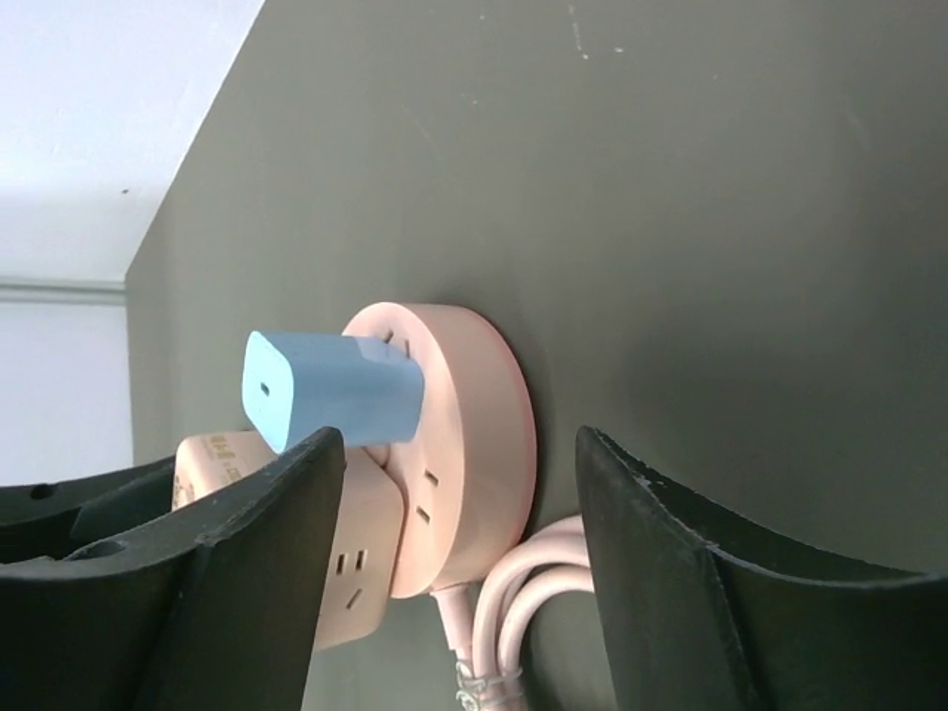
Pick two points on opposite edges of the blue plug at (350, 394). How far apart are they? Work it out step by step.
Physical size ≈ 5.8 cm
Opposite edges: (241, 390), (422, 398)
Apparent size = sqrt((422 - 241)^2 + (398 - 390)^2) = 181 px
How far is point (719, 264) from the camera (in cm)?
13.8
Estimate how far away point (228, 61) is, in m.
0.43
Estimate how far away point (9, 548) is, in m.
0.20
